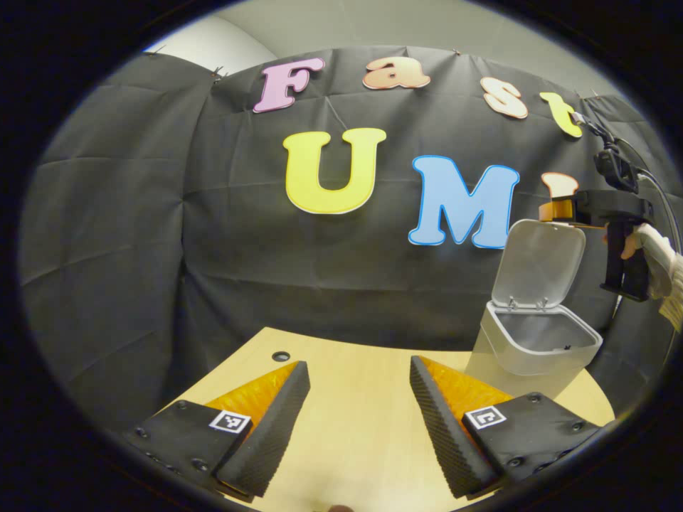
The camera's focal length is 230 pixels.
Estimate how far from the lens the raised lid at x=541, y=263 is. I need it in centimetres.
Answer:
It's 34.9 cm away.
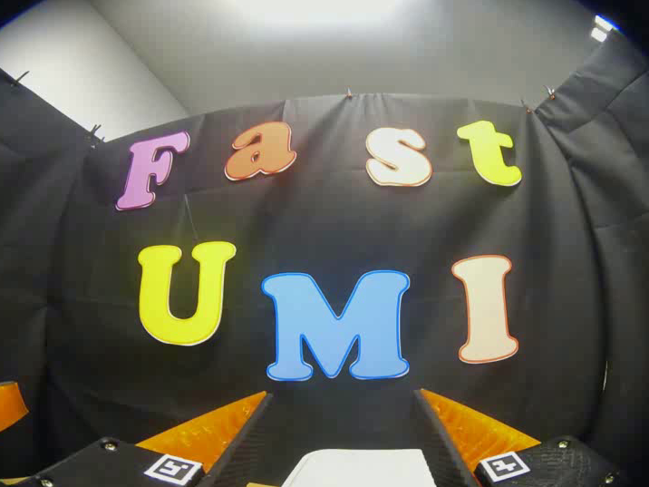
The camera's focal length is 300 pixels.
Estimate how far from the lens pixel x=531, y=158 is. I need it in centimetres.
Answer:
It's 76.9 cm away.
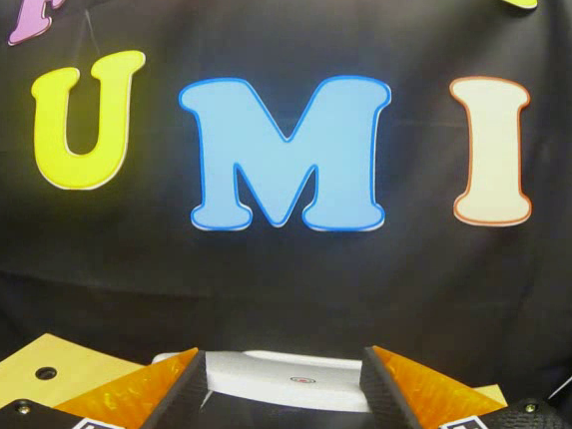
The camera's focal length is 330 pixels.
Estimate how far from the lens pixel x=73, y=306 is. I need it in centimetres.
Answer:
It's 60.5 cm away.
